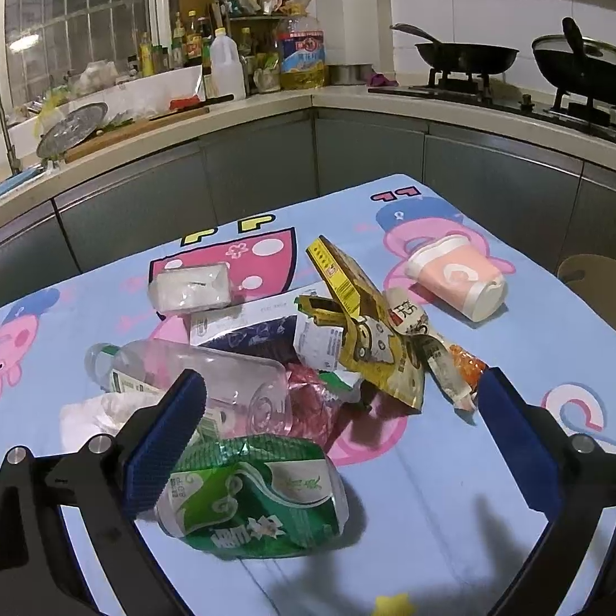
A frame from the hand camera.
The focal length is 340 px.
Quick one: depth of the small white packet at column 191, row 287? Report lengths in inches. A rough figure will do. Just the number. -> 10
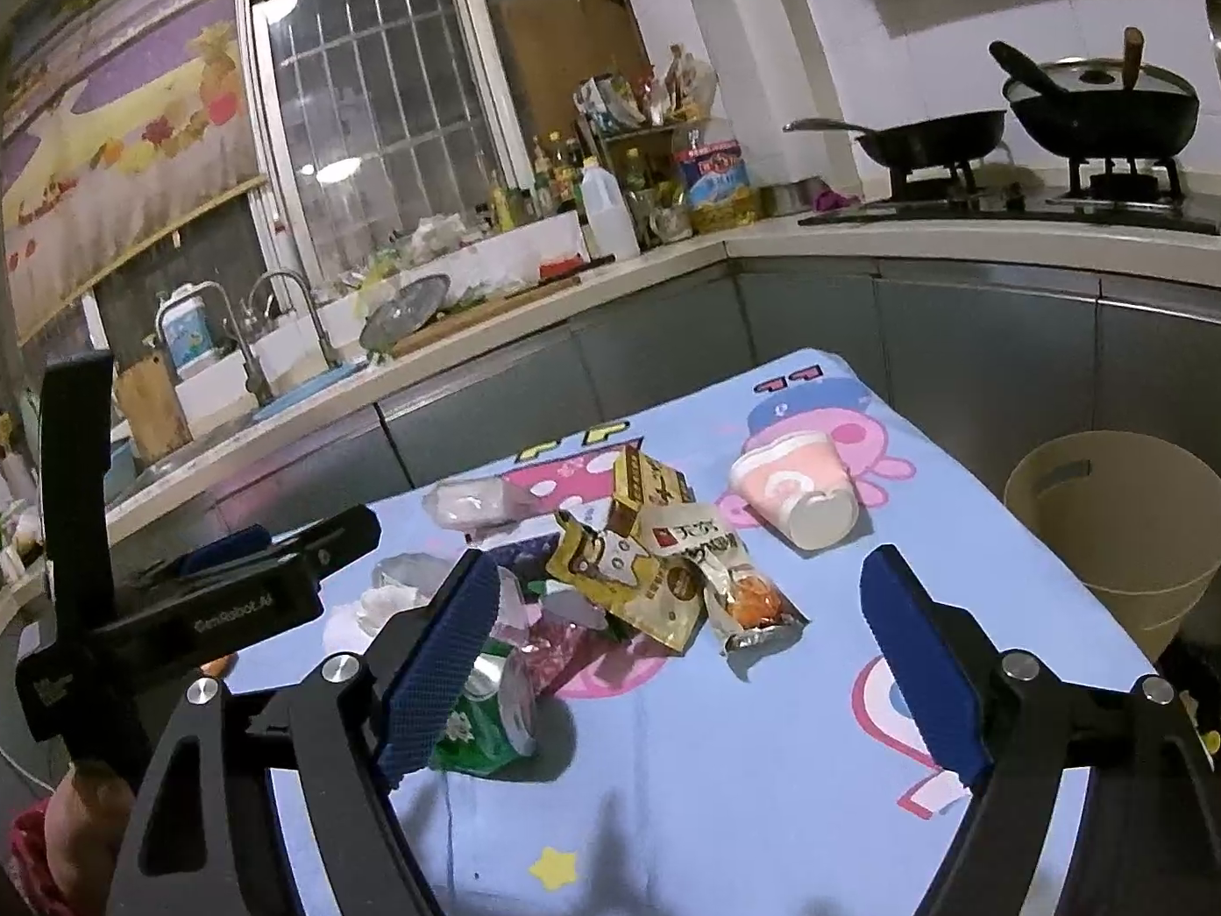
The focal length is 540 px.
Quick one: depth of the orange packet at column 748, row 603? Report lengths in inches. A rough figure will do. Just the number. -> 12
